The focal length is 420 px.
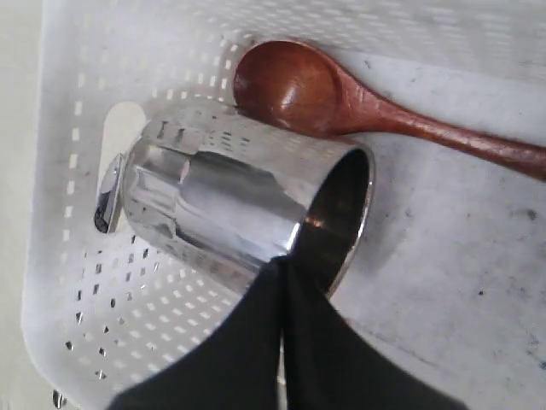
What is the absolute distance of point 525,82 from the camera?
139 mm

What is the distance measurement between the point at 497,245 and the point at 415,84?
0.07m

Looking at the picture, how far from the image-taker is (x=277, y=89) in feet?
0.60

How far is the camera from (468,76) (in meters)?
0.15

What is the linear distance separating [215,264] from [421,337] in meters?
0.09

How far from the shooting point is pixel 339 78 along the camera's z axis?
169mm

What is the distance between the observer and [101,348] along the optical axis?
0.18 m

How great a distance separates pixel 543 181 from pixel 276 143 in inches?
3.47

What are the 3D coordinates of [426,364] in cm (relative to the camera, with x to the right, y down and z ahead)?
(6.1, 6.9, 16.6)

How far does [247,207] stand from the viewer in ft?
0.42

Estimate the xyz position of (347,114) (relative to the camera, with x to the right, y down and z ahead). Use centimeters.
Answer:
(3.0, -3.0, 16.9)

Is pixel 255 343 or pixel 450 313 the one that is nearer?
pixel 255 343

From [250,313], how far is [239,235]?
0.04m

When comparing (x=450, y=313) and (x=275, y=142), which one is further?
(x=450, y=313)

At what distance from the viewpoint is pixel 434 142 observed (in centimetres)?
15.4

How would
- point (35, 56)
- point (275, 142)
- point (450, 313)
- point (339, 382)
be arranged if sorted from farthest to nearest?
point (35, 56) → point (450, 313) → point (275, 142) → point (339, 382)

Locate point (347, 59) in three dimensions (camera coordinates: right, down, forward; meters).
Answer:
(0.031, -0.052, 0.172)

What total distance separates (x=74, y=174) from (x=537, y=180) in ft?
0.51

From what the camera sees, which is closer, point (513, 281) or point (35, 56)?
point (513, 281)

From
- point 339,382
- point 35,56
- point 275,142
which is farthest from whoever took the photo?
point 35,56

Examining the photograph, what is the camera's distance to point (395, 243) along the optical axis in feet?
0.55

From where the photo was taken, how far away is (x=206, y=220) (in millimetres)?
136
